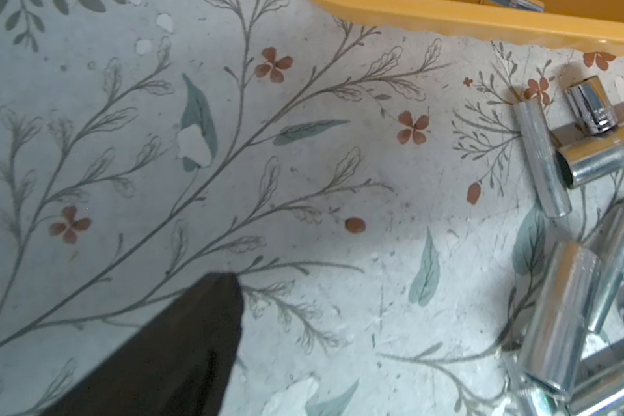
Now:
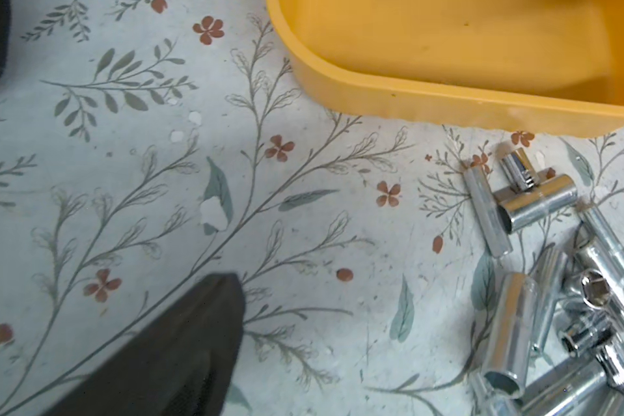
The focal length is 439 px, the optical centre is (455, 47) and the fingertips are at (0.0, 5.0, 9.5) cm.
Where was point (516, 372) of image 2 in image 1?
[561, 374]
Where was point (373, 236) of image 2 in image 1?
[392, 180]
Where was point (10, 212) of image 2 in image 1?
out of view
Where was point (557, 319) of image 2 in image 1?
[622, 291]
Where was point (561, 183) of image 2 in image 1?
out of view
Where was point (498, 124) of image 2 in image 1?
[565, 44]
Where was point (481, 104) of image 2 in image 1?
[540, 33]
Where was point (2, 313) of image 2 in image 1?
out of view
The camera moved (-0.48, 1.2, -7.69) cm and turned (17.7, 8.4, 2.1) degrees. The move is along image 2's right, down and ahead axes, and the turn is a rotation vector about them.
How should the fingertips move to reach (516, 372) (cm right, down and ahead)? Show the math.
In image 1: (561, 374)
Lens distortion: small
Without the rotation = (561, 374) rotated by (-17.7, -8.4, -2.1) degrees = (539, 635)
Shift in y = 635 − 372 = 263 px
Pixels from centre = 635 − 47 = 588 px
Depth = (focal length × move down − pixels from centre × move ahead) ÷ shift = (439 × 1.2 − 588 × (-7.69)) ÷ 263 = (526.8 − (-4521.72)) ÷ 263 = 5048.52 ÷ 263 = 19.2 cm
Right of the camera ≈ 2.7 cm
Down from the camera ≈ 13.3 cm
Offset = (right, down, depth) − fingertips = (2.7, 13.3, 19.2) − (0.0, 5.0, 9.5) = (2.7, 8.3, 9.7) cm
Between the fingers? no
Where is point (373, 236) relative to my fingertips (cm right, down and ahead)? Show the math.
In image 1: (392, 180)
Lens distortion: small
Without the rotation = (392, 180) rotated by (-17.7, -8.4, -2.1) degrees = (316, 362)
Shift in y = 362 − 236 = 126 px
Pixels from centre = 362 − 47 = 315 px
Depth = (focal length × move down − pixels from centre × move ahead) ÷ shift = (439 × 1.2 − 315 × (-7.69)) ÷ 126 = (526.8 − (-2422.35)) ÷ 126 = 2949.15 ÷ 126 = 23.4 cm
Right of the camera ≈ -4.3 cm
Down from the camera ≈ 9.4 cm
Offset = (right, down, depth) − fingertips = (-4.3, 9.4, 23.4) − (0.0, 5.0, 9.5) = (-4.3, 4.4, 13.9) cm
Between the fingers? no
